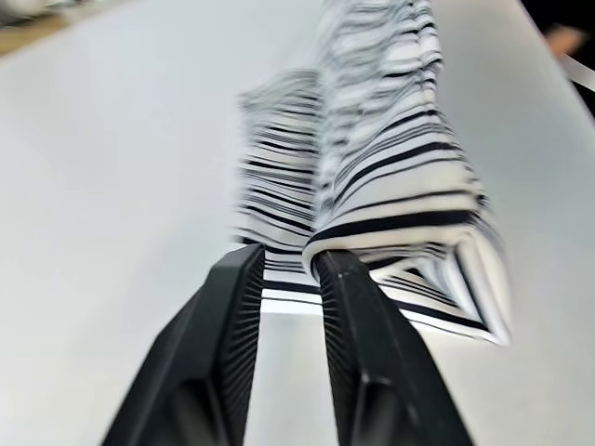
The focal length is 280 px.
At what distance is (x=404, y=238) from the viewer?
94 mm

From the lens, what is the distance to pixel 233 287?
67 millimetres

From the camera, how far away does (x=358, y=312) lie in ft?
0.200

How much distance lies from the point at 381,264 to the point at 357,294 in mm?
31

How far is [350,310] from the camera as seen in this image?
61 mm

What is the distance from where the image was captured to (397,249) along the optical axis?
0.093 metres

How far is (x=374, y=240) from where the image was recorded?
0.094m

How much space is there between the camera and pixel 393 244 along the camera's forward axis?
0.093 meters

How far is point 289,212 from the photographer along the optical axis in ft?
0.551

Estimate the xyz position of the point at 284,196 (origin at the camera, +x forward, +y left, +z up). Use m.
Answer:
(0.176, 0.010, 0.027)

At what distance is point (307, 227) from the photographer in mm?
158

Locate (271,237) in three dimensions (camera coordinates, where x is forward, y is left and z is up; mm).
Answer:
(158, 17, 1)

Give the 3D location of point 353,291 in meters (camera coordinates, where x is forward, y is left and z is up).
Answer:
(0.066, -0.012, -0.012)
